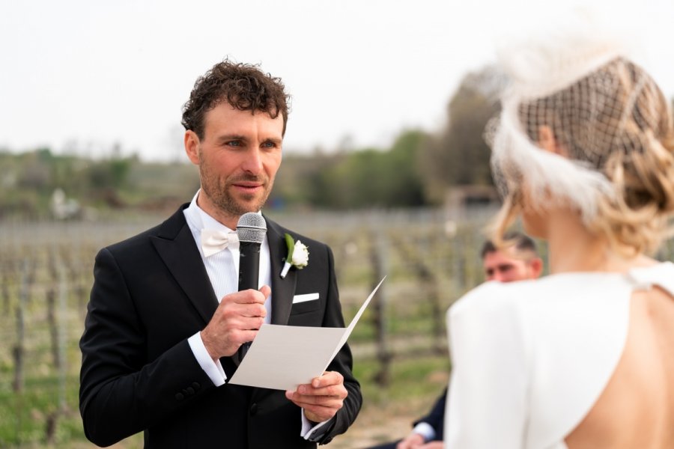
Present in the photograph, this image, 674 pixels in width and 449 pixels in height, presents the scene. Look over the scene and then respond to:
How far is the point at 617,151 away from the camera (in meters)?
1.38

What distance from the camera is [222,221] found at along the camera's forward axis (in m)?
2.68

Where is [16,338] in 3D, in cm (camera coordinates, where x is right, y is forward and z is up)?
(-365, 876, -130)

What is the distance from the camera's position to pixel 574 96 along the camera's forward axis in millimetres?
1399

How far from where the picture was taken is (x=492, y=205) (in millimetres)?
51719

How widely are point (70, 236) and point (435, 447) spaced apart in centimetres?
1722

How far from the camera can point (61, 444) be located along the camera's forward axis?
7.31m

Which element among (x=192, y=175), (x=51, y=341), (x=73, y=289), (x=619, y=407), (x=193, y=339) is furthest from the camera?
(x=192, y=175)

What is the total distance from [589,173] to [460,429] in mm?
514

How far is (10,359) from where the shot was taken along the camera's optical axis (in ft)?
29.4

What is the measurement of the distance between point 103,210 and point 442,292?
5008 centimetres

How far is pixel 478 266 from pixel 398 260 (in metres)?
7.77

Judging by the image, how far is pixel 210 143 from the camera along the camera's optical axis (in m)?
2.63

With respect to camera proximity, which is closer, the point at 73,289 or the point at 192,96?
the point at 192,96

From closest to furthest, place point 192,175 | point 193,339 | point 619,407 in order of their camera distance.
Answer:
point 619,407 → point 193,339 → point 192,175

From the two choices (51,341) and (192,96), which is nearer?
(192,96)

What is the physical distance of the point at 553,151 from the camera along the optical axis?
142 centimetres

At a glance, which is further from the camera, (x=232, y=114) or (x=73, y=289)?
(x=73, y=289)

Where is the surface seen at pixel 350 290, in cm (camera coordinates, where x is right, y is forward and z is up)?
(33, 1811, -156)

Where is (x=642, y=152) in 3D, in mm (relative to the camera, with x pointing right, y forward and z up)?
(554, 1391, 131)

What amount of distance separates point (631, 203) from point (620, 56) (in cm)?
28

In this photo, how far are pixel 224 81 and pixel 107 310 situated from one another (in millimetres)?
863

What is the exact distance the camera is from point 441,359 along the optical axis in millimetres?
11703
